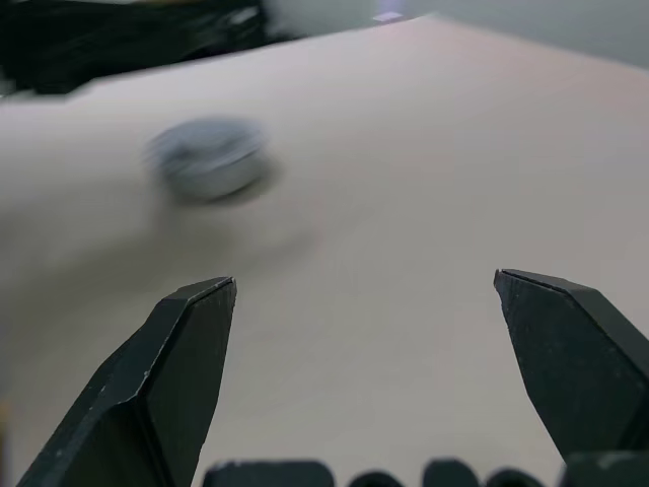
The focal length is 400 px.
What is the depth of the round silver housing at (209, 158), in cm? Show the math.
Physical size ≈ 9.0 cm
Opposite edges: (159, 177), (263, 138)
Apparent size = √((263 - 159)² + (177 - 138)²) = 111 px
Distance from the camera = focal length × physical size / apparent size = 400 × 9.0 / 111 = 32.4 cm
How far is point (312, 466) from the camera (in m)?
0.054
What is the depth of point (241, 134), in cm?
33.7
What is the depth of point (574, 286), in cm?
7.9
